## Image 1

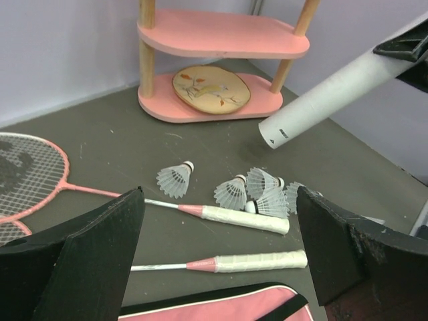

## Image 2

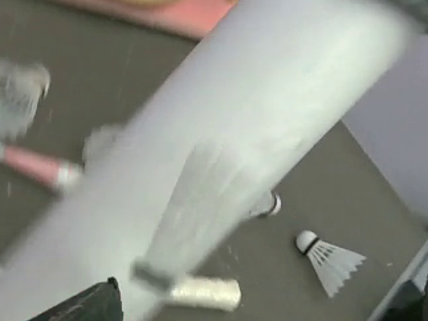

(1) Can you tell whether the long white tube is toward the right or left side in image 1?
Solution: Right.
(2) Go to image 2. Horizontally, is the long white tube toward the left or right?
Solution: Right.
